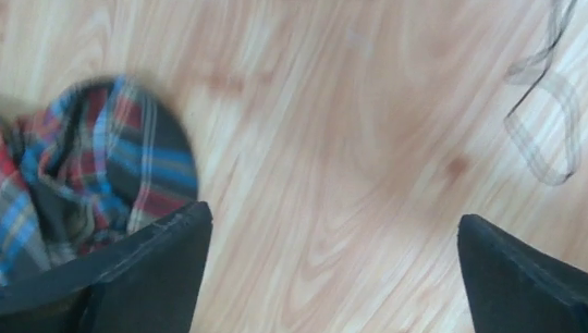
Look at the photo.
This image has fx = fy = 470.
Operator: What's the distance from my viewpoint to the spot at [149, 0]?
Robot: Roughly 33.1 cm.
Operator: Need depth of the spot at [289, 282] from the camera.
Robot: About 35.1 cm.
Operator: Is the spot at [416, 189] farther from the camera than the spot at [38, 109], or is it the other way around?
Robot: The spot at [38, 109] is more distant.
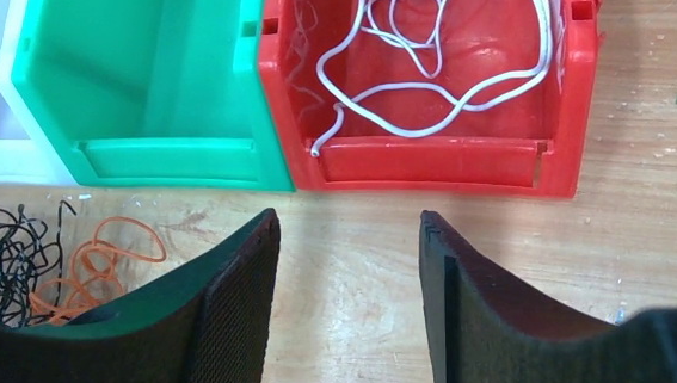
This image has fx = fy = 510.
Operator: What's the distance from my viewpoint to the spot at [474, 174]?
Robot: Roughly 20.6 cm.
Operator: Need depth of the spot at [2, 174] from the camera.
Robot: About 28.7 cm.
Operator: Is the spot at [63, 146] farther from the camera than the spot at [128, 235], or is it the other way around?
Robot: The spot at [128, 235] is more distant.
